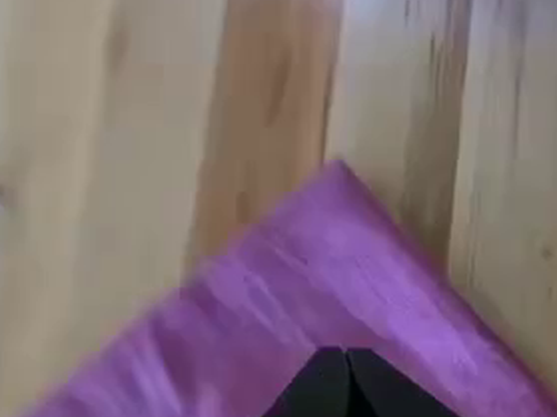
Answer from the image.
1. Need depth of the spot at column 328, row 394 from the camera.
8.4 cm.
2. Give me the depth of the spot at column 192, row 116.
23.9 cm.
3. From this vantage point, how far off is the spot at column 296, row 182?
22.6 cm.
4. If you measured straight from the spot at column 202, row 362 to the spot at column 328, row 394 with a ruler, what would you get?
14.2 cm.
